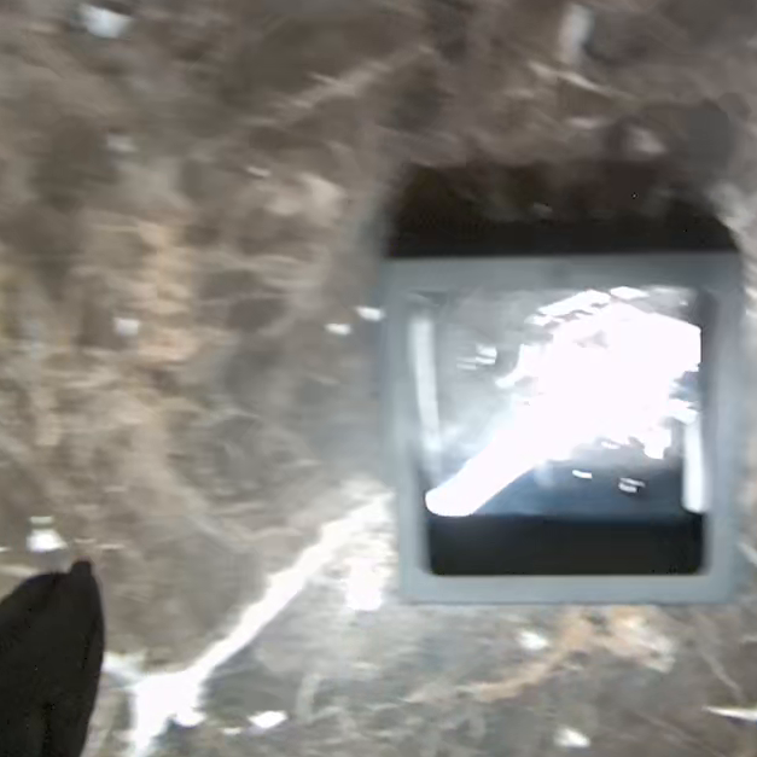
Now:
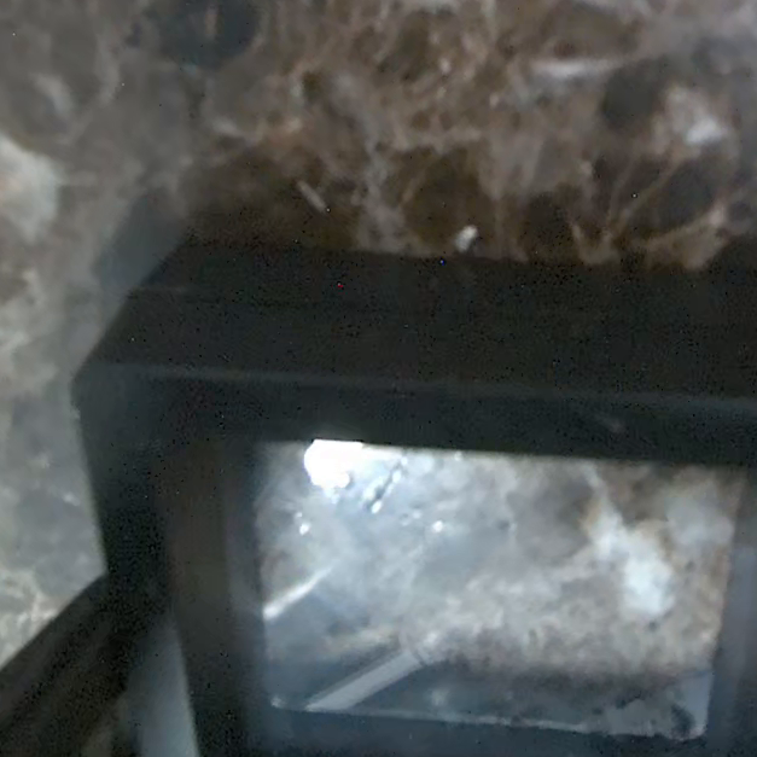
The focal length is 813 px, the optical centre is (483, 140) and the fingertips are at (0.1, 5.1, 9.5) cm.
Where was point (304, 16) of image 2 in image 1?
[464, 106]
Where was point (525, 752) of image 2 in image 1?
[593, 505]
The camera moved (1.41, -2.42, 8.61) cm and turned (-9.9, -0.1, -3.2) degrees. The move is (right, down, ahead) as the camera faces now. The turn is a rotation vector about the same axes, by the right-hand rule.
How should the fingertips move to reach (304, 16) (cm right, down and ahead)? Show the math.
Same point in image 1: (464, 106)
Lens distortion: small
Without the rotation = (464, 106) rotated by (9.9, 0.1, 3.2) degrees = (471, -38)
Parallax in x = 471 - 304 = 167 px
Pixels from centre = 471 - 483 = -12 px
Depth = (focal length × move right - pixels from centre × move ahead) / parallax = (813 × 1.41 - (-12) × 8.61) / 167 = (1146.33 - (-103.32)) / 167 = 1249.65 / 167 = 7.5 cm
Right of the camera = (x - centre x) × depth / focal length = (304 - 483) × 7.5 / 813 = -1.7 cm
Down from the camera = (y - centre y) × depth / focal length = (16 - 140) × 7.5 / 813 = -1.1 cm
From the fingertips = (right, down, depth) - fingertips = (-1.7, -1.1, 7.5) - (0.1, 5.1, 9.5) = (-1.8, -6.2, -2.0) cm
If I closed now, would that point be between the fingertips? no
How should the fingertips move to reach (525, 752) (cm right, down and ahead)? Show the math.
Same point in image 1: (593, 505)
Lens distortion: small
Without the rotation = (593, 505) rotated by (9.9, 0.1, 3.2) degrees = (572, 352)
Parallax in y = 352 - 752 = -400 px
Pixels from centre = 352 - 140 = 212 px
Depth = (focal length × move down - pixels from centre × move ahead) / parallax = (813 × (-2.42) - 212 × 8.61) / (-400) = (-1967.46 - 1825.32) / (-400) = -3792.78 / (-400) = 9.5 cm
Right of the camera ≈ 0.5 cm
Down from the camera ≈ 6.7 cm
From the fingertips = (right, down, depth) - fingertips = (0.5, 6.7, 9.5) - (0.1, 5.1, 9.5) = (0.4, 1.6, 0.0) cm
If I closed now, would that point be between the fingertips? maybe
